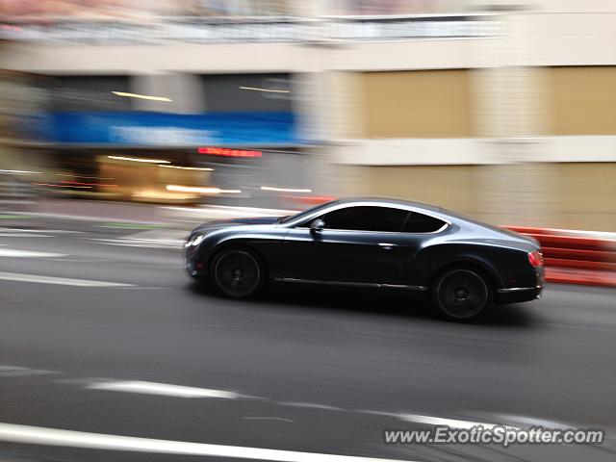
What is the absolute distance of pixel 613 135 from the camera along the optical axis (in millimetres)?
17344

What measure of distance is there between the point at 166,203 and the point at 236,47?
4.70 meters

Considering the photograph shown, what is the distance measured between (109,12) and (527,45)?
1139 cm

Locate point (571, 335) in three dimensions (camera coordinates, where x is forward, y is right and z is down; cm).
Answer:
(732, 292, 116)

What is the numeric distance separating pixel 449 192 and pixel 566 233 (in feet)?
18.8

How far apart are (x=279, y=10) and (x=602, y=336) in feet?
43.8

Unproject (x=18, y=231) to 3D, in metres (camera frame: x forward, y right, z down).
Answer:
(12.38, -5.43, 0.01)

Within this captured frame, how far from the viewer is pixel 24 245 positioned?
35.3 ft

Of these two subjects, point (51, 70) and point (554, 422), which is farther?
point (51, 70)

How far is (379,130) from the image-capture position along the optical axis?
1805 cm

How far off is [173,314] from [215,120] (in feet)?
39.6

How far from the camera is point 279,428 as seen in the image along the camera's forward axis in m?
4.52

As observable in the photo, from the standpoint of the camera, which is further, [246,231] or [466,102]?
[466,102]

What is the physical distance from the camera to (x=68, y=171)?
1861 centimetres

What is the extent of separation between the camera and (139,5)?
722 inches

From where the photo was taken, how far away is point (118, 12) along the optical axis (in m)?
18.4

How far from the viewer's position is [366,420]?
475cm

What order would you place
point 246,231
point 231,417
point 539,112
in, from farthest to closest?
point 539,112 → point 246,231 → point 231,417

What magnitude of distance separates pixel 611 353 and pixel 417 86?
12244 mm

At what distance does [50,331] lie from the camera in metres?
6.25

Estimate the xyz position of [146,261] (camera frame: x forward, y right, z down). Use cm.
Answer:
(996, -243, 46)

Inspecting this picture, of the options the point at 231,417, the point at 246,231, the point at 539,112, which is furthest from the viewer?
the point at 539,112
